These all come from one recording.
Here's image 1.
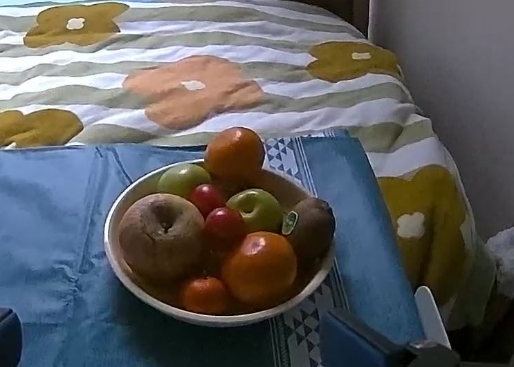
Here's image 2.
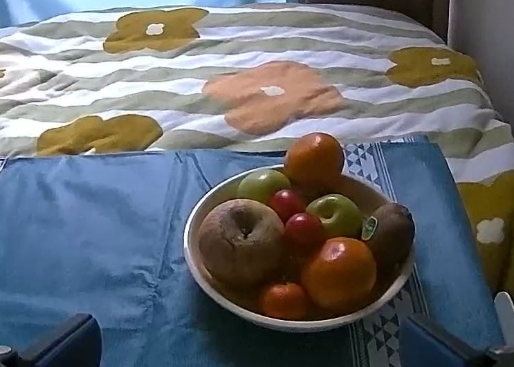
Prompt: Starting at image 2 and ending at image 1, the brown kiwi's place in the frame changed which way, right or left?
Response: Left.

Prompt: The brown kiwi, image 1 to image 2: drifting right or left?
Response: Right.

